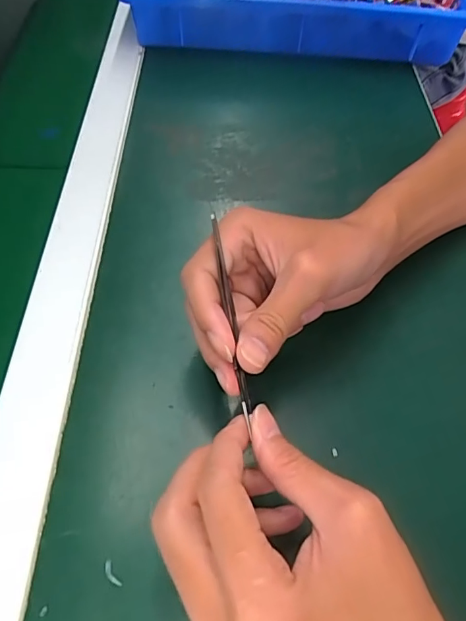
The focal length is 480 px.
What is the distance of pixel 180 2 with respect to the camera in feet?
1.455

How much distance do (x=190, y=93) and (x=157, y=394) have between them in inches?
12.48

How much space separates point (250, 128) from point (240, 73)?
0.305ft

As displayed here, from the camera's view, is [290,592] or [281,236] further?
[281,236]

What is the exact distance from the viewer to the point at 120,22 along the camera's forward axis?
0.521 metres

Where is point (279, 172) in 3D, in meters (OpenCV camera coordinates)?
(0.040, -0.120, 0.402)

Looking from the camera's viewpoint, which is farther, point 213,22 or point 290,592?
point 213,22

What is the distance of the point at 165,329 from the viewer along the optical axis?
32.0 centimetres

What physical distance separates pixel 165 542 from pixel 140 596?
0.069 meters

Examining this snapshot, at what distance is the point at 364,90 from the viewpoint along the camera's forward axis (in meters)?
0.479

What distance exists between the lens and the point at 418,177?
31.7 cm

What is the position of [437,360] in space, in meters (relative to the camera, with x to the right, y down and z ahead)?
(0.134, 0.032, 0.311)

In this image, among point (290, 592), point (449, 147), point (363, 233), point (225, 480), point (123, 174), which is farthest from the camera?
point (123, 174)

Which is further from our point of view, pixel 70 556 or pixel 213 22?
pixel 213 22

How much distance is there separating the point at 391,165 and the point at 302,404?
0.757ft

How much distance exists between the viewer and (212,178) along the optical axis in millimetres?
397

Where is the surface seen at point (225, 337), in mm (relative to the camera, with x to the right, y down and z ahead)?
(-4, 12, 232)

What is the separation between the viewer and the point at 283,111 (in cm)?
45.5

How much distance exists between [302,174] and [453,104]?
2.563 feet

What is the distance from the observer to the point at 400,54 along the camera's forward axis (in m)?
0.490

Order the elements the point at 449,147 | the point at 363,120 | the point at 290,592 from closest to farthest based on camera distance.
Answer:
the point at 290,592 → the point at 449,147 → the point at 363,120

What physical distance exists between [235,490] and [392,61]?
493 millimetres

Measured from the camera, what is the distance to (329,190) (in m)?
0.394
